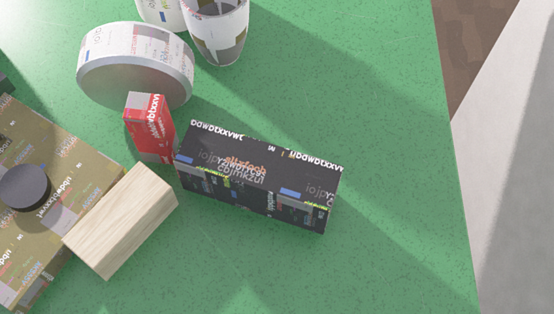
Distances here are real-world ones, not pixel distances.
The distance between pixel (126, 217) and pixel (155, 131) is 6.2 centimetres.
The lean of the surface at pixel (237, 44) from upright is 8 deg.
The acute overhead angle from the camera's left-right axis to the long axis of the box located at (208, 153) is 19 deg.
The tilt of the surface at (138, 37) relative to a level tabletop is 12 deg.
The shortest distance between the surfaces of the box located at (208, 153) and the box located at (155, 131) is 1.5 centimetres.
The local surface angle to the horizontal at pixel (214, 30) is 88 deg.
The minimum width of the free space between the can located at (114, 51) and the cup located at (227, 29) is 1.1 centimetres.
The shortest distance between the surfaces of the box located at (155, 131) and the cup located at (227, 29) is 6.4 centimetres.
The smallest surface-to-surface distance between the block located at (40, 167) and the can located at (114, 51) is 3.0 centimetres.
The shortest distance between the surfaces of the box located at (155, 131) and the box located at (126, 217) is 1.4 centimetres.
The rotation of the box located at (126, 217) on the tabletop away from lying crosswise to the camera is 51 deg.
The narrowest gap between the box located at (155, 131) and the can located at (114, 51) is 1.8 centimetres.
